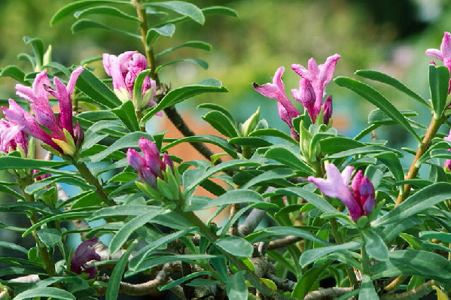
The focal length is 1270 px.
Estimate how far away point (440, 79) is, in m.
0.449
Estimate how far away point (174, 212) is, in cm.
43.8
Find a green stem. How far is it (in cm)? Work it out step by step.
Pixel: (36, 237)
Edges: (21, 182), (51, 277)
Size in the image = √((51 − 21)² + (277 − 182)²) = 100 px
True size ≈ 3.9 cm
Distance from the camera = focal length × true size / size in the image = 1270 × 3.9 / 100 = 49.5 cm
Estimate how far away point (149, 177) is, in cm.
43.2
